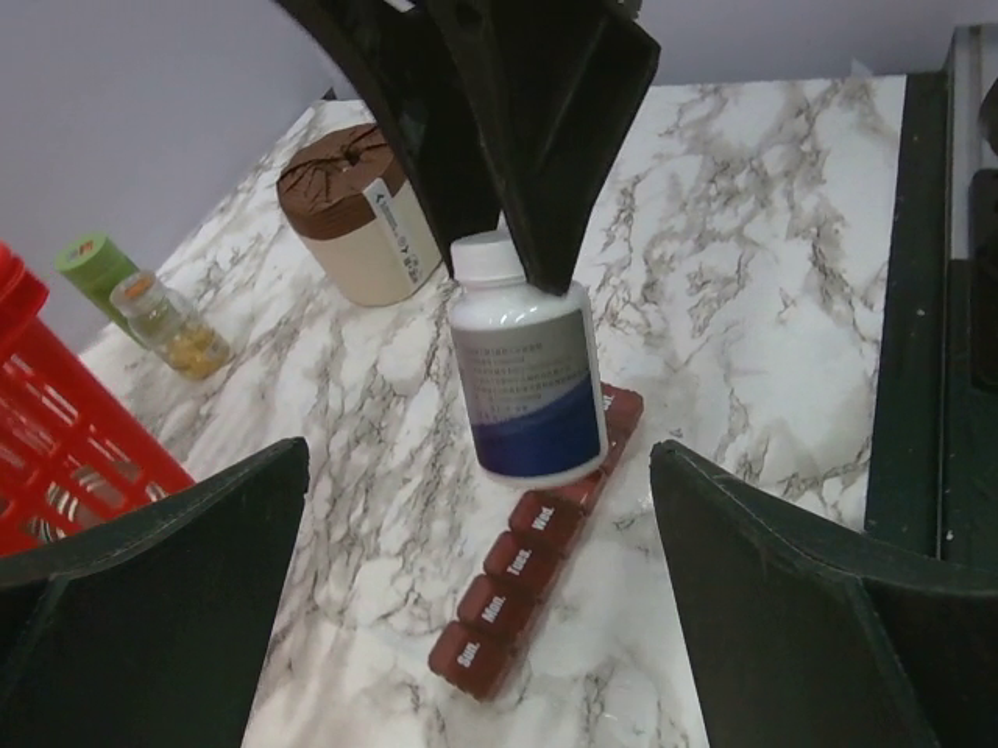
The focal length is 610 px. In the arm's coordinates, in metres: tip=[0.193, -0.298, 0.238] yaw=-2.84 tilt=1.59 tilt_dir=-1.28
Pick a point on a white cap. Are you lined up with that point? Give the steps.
White cap: pixel (484, 257)
Going straight down, the gripper lands at: (617, 689)
Gap right in the picture: about 0.002 m
Gap up in the picture: about 0.073 m
Picture right, in the arm's axes = (cos(yaw), sin(yaw)) = (cos(-2.84), sin(-2.84)) = (-0.955, -0.297)
Picture up, in the arm's axes = (-sin(yaw), cos(yaw)) = (0.297, -0.955)
Move = gap right * picture right + gap up * picture up = 0.002 * (-0.955, -0.297) + 0.073 * (0.297, -0.955) = (0.020, -0.070) m
New position = tip + move = (0.193, -0.298) + (0.020, -0.070) = (0.213, -0.368) m
Length of the move = sqrt(0.020^2 + (-0.070)^2) = 0.073 m
Lined up (within 0.02 m)? 0.073 >= 0.02, so no
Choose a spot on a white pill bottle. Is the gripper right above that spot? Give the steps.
White pill bottle: pixel (524, 343)
Going straight down, the gripper lands at: (617, 689)
Gap right in the picture: about 0.009 m, ignoring height (the point only appears left of the landing spot because of the viewpoint)
Gap up in the picture: about 0.053 m
Picture right, in the arm's axes = (cos(yaw), sin(yaw)) = (cos(-2.84), sin(-2.84)) = (-0.955, -0.297)
Picture up, in the arm's axes = (-sin(yaw), cos(yaw)) = (0.297, -0.955)
Move = gap right * picture right + gap up * picture up = 0.009 * (-0.955, -0.297) + 0.053 * (0.297, -0.955) = (0.007, -0.053) m
New position = tip + move = (0.193, -0.298) + (0.007, -0.053) = (0.200, -0.351) m
Length of the move = sqrt(0.007^2 + (-0.053)^2) = 0.053 m
Lined up (within 0.02 m)? 0.053 >= 0.02, so no
